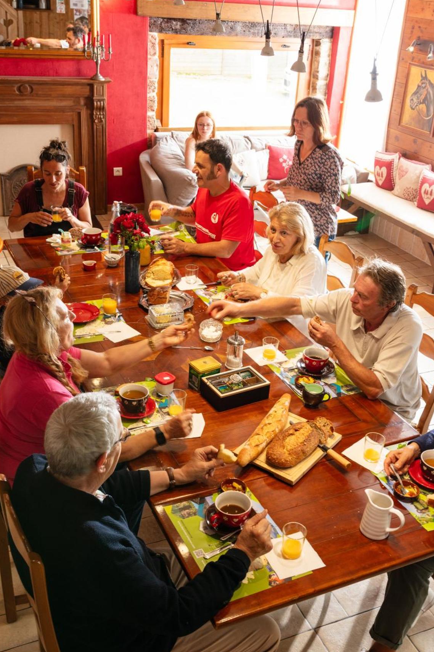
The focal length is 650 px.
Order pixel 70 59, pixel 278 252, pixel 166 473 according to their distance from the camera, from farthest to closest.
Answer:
1. pixel 70 59
2. pixel 278 252
3. pixel 166 473

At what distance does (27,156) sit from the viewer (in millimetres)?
6803

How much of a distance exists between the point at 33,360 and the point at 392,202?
5.16m

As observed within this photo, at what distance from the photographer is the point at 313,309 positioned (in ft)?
10.4

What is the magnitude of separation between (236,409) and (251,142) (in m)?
5.44

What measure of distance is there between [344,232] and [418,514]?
538 cm

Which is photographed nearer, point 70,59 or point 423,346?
point 423,346

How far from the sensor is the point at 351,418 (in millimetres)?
2571

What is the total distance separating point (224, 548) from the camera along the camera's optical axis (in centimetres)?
196

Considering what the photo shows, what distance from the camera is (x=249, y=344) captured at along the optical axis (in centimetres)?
304

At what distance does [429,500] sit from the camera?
2.18 metres

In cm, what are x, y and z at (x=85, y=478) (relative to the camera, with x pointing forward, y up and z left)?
(178, -42, 36)

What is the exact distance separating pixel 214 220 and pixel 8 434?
216 cm

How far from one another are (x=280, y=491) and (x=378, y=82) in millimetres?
6470

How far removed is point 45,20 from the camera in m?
6.38

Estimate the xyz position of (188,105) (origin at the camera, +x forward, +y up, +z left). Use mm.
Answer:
(7475, 2501, 327)

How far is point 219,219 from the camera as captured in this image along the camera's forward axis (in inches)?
159

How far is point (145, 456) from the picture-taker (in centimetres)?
234

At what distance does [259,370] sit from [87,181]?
193 inches

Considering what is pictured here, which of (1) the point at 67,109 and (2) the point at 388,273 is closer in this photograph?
(2) the point at 388,273

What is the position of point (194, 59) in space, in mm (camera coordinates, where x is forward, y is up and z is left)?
(7276, 2942, 246)

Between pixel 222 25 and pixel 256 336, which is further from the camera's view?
pixel 222 25

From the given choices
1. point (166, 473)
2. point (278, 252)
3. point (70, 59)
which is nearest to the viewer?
point (166, 473)
